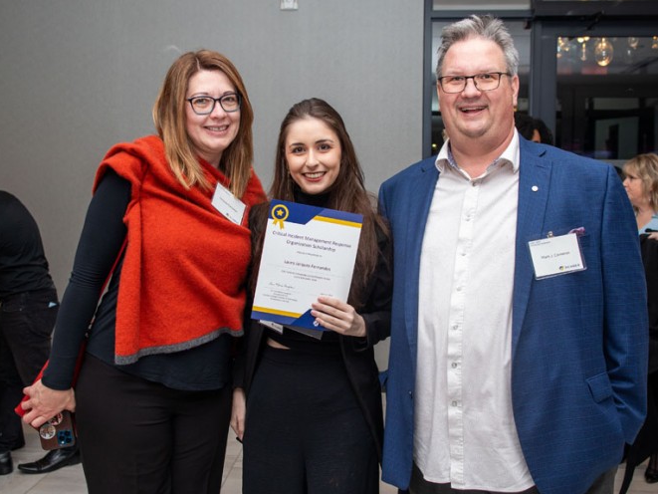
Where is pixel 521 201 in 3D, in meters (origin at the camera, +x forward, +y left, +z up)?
(1.58, -0.45, 0.11)

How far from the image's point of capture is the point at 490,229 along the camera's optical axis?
1616mm

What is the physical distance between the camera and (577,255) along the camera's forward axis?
1.53 m

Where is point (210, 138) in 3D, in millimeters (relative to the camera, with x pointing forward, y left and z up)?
(1827, 328, 299)

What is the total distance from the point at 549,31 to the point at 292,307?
4.15m

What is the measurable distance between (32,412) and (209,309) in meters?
0.56

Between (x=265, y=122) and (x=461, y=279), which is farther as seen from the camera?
(x=265, y=122)

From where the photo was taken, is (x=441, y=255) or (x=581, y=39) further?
(x=581, y=39)

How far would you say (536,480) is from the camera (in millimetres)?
1560

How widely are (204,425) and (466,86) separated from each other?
3.79 feet

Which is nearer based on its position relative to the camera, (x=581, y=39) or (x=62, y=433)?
(x=62, y=433)

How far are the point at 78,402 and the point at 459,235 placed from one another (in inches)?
43.5

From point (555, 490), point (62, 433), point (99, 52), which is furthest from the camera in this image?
point (99, 52)

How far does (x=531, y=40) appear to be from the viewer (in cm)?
506

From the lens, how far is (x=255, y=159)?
492 centimetres

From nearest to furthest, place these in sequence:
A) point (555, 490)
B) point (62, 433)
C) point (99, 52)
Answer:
point (555, 490) < point (62, 433) < point (99, 52)

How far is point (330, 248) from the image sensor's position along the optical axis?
1.74m

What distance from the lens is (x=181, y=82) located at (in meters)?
1.80

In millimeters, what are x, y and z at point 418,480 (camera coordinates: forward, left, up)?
(1791, -239, -624)

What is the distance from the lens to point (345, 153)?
192 centimetres

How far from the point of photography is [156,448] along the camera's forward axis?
5.85 feet

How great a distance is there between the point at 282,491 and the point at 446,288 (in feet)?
2.39

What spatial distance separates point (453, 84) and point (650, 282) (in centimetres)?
178
